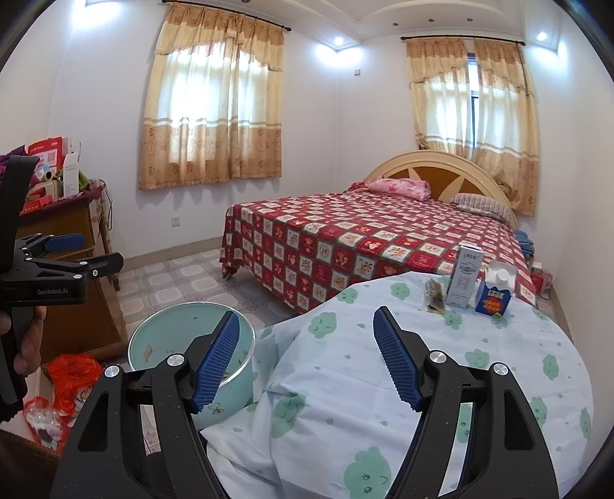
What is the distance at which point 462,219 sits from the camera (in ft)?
4.683

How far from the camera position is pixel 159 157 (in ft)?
5.427

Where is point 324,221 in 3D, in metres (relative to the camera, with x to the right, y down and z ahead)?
(0.093, -0.138, 1.073)

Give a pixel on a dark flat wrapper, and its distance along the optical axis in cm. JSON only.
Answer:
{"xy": [434, 296], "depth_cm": 43.8}

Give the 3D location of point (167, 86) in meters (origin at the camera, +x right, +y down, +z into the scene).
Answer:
(-1.209, -1.464, 1.450)

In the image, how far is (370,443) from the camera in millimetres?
175

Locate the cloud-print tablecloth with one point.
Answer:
(441, 346)

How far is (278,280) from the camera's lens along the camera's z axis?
126.4 cm

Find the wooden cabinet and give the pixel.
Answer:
[81,307]

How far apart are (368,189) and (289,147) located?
1.070 meters

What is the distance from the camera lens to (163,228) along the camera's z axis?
6.349ft

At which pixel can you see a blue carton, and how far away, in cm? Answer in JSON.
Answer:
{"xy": [494, 298], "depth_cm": 37.2}

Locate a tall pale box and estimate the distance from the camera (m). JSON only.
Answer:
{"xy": [465, 282], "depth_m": 0.408}

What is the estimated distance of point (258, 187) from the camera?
2550 mm

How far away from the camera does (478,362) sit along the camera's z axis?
0.892ft

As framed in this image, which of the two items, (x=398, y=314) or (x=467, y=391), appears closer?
(x=467, y=391)

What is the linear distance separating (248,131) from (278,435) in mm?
2525

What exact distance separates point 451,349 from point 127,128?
2387 mm

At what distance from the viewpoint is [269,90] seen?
2.176 metres

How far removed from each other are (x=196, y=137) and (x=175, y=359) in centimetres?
225.9

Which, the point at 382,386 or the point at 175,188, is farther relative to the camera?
the point at 175,188

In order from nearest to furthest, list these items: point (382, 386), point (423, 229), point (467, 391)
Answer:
1. point (467, 391)
2. point (382, 386)
3. point (423, 229)
